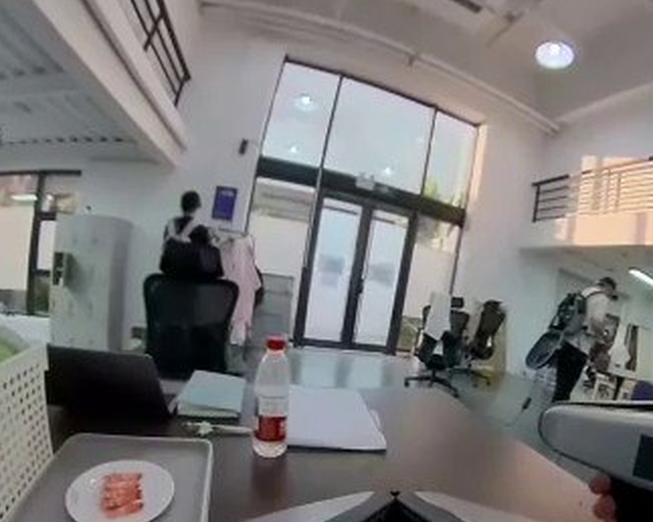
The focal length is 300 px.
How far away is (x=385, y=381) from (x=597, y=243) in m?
3.59

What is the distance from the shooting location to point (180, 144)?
12.631ft

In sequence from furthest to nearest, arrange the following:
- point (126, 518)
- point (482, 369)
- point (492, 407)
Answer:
point (482, 369) > point (492, 407) > point (126, 518)

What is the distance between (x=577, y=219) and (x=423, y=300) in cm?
278.0

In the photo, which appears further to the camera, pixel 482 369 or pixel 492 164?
pixel 492 164

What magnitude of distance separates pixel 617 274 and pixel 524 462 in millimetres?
5697

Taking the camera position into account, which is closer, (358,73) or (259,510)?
(259,510)

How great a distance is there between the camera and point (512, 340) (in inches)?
180.35

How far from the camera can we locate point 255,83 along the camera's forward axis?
4.22 metres

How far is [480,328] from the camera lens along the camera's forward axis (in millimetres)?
3521

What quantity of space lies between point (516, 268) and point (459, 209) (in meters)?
1.43

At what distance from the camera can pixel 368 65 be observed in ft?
14.95

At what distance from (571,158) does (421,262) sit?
10.306ft

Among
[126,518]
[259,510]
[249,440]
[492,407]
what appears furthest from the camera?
[492,407]

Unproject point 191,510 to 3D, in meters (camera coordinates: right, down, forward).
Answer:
(-0.200, 0.314, 0.315)

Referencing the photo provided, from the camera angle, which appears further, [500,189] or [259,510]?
[500,189]

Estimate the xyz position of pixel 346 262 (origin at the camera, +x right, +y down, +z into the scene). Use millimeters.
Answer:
(297, 8, 4640)

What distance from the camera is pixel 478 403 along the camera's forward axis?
9.184 feet

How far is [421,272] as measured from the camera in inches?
189.51

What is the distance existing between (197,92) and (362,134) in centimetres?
238.7

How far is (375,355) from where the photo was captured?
4495 millimetres

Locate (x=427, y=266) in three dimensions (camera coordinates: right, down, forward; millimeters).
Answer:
(1627, 42, 4836)

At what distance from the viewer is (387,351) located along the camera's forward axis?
465.7cm
